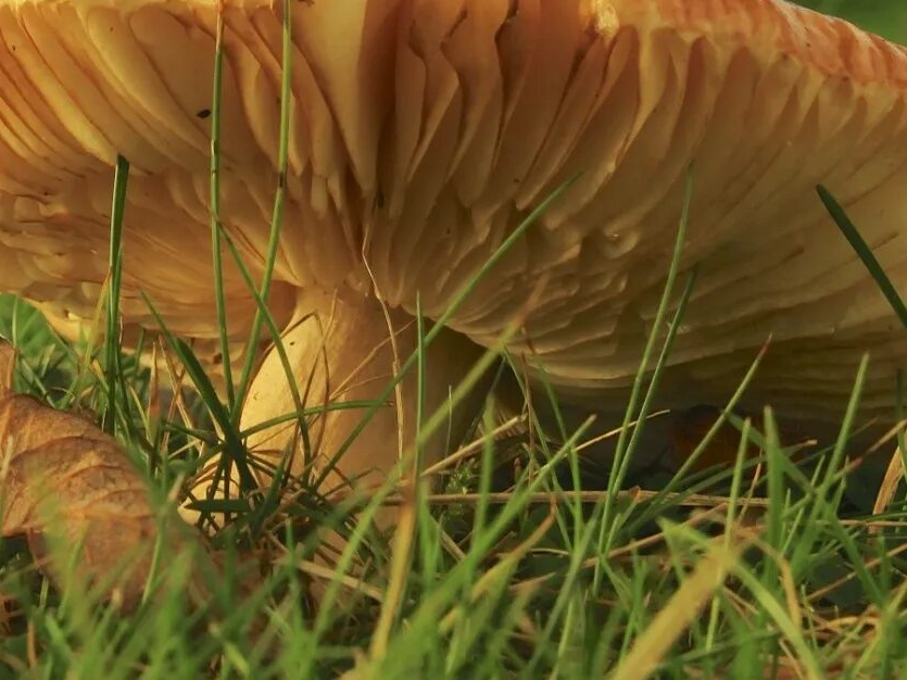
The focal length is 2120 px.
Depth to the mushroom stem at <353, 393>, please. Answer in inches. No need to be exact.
~10 in

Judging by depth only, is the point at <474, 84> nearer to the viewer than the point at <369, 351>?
yes

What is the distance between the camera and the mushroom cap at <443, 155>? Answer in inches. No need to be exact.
~9 in

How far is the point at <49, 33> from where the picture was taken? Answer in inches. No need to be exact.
~9 in

